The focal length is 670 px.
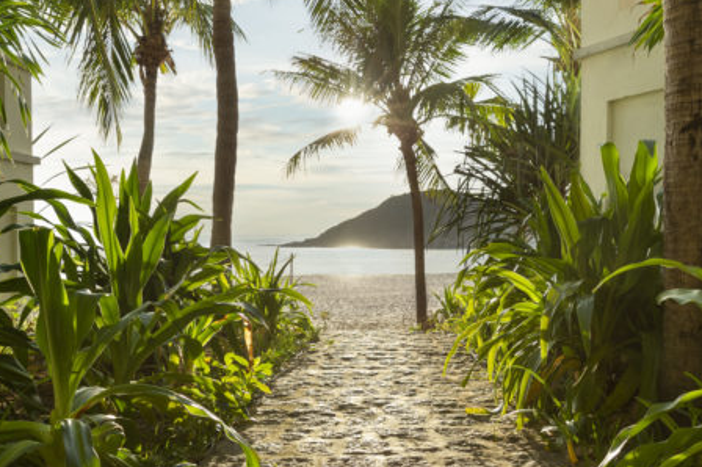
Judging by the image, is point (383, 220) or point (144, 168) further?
point (383, 220)

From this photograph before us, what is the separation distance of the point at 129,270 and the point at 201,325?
0.52 metres

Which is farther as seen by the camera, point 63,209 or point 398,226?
point 398,226

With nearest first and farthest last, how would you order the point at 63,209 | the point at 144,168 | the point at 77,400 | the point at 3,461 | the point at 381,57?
the point at 3,461 < the point at 77,400 < the point at 63,209 < the point at 381,57 < the point at 144,168

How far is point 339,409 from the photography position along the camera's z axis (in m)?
3.87

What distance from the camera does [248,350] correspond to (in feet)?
15.3

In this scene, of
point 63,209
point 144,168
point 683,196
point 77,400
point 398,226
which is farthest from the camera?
point 398,226

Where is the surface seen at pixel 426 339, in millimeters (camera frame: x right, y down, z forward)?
(826, 1150, 7227)

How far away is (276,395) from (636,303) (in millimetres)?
2292

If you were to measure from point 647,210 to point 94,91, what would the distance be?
11.3 metres

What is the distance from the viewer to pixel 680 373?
2454mm

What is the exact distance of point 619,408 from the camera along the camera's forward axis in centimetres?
283

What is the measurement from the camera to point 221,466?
112 inches

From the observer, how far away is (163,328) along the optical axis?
103 inches

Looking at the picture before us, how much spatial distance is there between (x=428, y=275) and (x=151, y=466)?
23564 mm

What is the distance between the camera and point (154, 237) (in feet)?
9.15

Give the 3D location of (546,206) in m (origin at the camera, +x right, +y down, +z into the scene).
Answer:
(1.48, -0.21, 5.07)

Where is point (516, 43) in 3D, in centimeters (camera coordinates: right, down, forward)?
(337, -386, 1375)

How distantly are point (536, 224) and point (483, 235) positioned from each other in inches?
133

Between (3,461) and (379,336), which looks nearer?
(3,461)

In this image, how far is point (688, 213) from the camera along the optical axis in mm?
2451

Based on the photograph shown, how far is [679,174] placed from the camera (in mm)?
2482

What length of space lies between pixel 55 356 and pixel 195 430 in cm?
111
